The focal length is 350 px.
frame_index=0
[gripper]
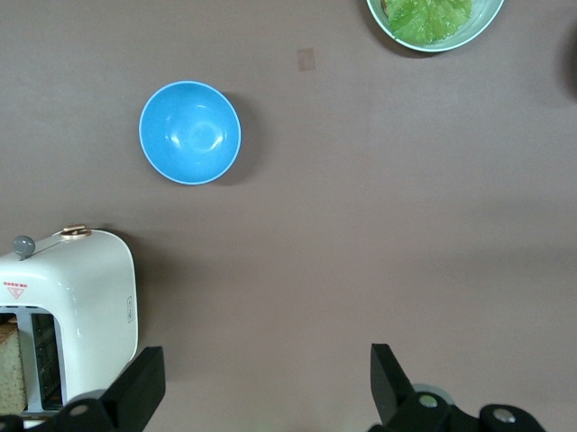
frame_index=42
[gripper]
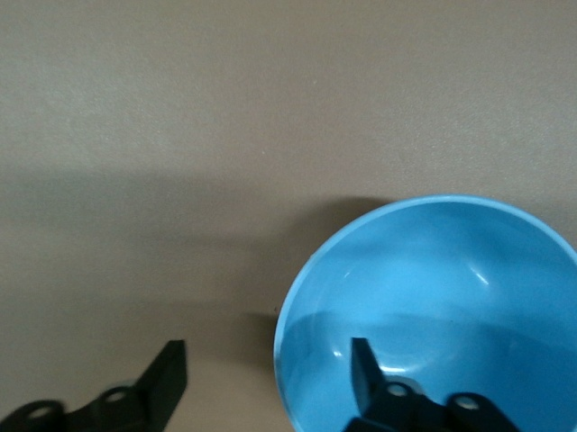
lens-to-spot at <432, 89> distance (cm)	18.3
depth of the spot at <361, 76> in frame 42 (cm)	18.3
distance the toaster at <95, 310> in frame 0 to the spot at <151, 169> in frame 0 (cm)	21.5
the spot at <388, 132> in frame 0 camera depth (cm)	52.2
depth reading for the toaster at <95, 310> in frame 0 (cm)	43.6
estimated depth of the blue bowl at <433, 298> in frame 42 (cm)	18.6
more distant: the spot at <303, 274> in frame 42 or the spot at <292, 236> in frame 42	spot at <292, 236> in frame 42
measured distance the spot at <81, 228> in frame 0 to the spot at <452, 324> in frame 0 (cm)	60.5
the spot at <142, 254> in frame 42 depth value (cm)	19.7
